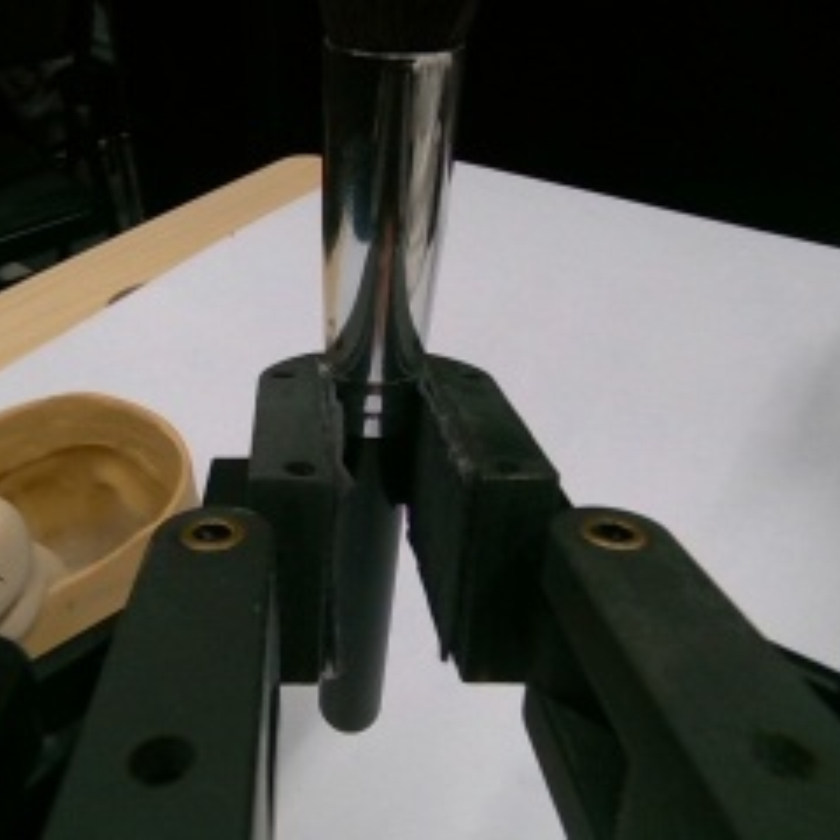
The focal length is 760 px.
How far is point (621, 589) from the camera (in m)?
0.066
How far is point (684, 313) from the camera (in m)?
0.385
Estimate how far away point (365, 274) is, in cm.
8.9
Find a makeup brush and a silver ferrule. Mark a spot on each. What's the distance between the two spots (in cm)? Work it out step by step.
Makeup brush: at (393, 40), depth ≈ 7.4 cm
Silver ferrule: at (386, 92), depth ≈ 7.5 cm
Offset in the image plane ≈ 0.5 cm
Depth offset = 7.5 - 7.4 = 0.1 cm
Distance = √(offset in the image plane² + depth offset²) = √(0.5² + 0.1²) = 0.5 cm
